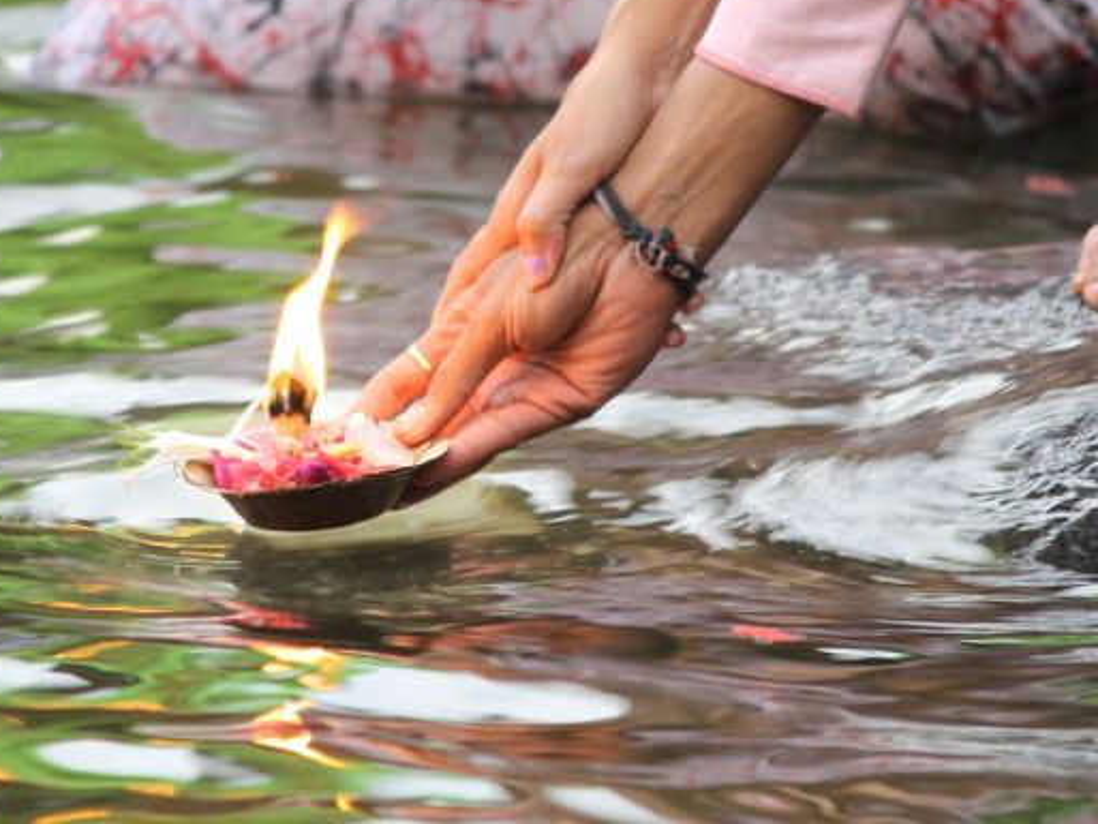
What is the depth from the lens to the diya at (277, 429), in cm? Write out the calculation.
Opposite edges: (357, 213), (172, 460)
Real size across the line of sight ≈ 25.6 cm
Size in pixels = √((357 - 172)² + (460 - 213)²) = 309 px
Focal length ≈ 5210 px
Depth = focal length · real size / size in pixels = 5210 · 25.6 / 309 = 431.6 cm
